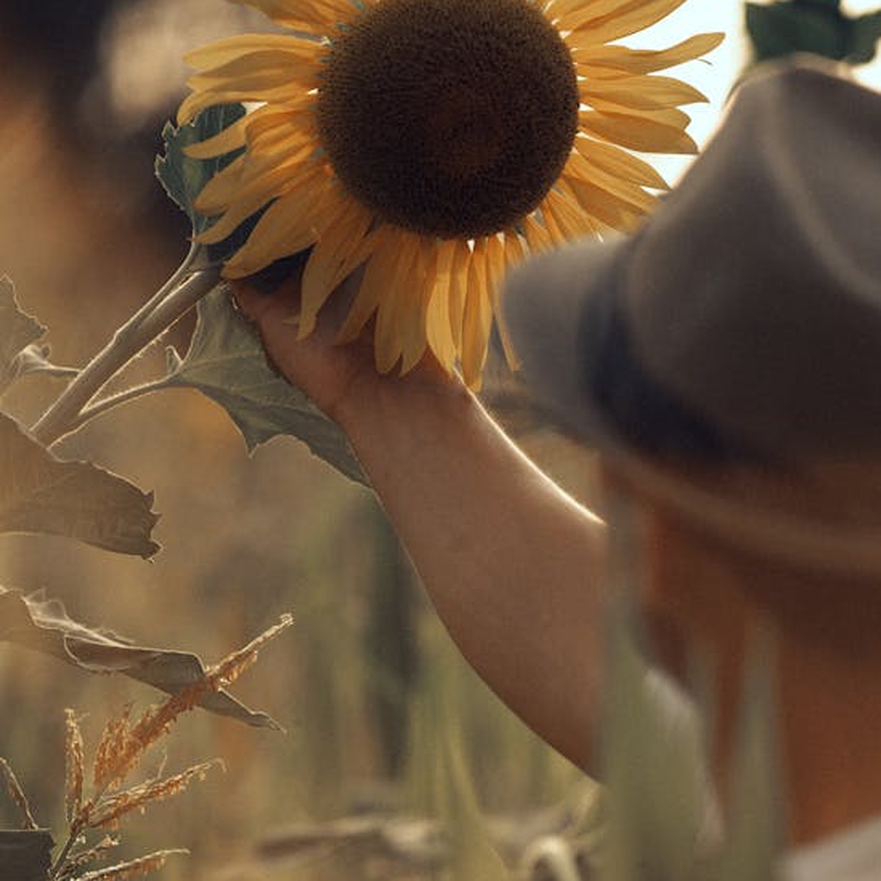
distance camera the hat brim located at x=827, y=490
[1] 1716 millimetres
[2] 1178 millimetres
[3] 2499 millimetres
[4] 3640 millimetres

[2] 1178 millimetres

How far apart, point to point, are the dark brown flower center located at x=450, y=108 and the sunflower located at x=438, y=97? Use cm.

0.7 centimetres

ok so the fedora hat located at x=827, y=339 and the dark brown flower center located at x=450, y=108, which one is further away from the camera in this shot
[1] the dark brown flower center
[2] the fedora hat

[1] the dark brown flower center

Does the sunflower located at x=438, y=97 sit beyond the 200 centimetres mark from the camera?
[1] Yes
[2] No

[2] No

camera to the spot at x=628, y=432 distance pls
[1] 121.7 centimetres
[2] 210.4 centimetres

[1] 121.7 centimetres

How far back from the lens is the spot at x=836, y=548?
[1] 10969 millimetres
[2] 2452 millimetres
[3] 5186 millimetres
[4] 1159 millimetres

[4] 1159 millimetres

